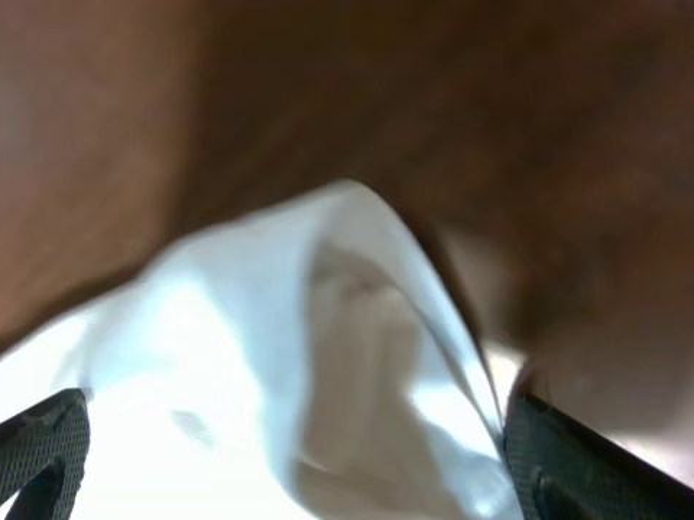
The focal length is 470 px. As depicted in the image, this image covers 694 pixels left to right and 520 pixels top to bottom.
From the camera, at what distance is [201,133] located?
9.3 centimetres

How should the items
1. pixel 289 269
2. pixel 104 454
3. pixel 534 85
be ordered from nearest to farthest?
pixel 534 85, pixel 289 269, pixel 104 454

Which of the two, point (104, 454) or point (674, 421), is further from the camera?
point (104, 454)

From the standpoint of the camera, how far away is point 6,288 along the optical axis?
0.427ft

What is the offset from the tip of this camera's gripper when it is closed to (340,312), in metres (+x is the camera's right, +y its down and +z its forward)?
(0.008, -0.024, 0.003)

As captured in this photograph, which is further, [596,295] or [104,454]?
[104,454]

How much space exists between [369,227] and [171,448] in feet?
0.293

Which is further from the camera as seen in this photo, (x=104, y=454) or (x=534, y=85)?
(x=104, y=454)

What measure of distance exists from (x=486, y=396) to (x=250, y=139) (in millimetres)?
69

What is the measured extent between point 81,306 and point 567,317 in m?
0.118

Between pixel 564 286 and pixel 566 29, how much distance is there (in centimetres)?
4.1

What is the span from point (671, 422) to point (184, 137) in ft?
0.349

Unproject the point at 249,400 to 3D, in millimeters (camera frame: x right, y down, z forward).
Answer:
(-24, 34, 112)

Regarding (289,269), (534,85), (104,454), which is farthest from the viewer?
(104,454)

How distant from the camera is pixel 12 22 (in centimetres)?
9.6

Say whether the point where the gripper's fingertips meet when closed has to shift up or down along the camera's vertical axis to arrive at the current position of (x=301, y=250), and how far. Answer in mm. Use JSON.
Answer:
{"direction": "up", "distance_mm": 36}

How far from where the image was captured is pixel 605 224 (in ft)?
0.261

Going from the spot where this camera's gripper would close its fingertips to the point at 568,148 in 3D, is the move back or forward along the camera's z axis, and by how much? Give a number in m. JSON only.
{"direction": "back", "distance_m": 0.018}

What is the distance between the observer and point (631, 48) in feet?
0.229

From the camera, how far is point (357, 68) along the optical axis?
0.264ft

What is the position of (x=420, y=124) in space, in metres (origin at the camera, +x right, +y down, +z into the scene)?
(0.012, -0.023, 0.081)

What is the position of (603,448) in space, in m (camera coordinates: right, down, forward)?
(0.039, 0.029, 0.076)

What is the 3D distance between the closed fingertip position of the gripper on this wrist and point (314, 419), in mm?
13

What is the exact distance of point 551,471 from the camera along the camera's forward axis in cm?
8.4

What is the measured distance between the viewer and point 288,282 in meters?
0.098

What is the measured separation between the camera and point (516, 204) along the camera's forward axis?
0.082 meters

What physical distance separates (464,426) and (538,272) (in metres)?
0.036
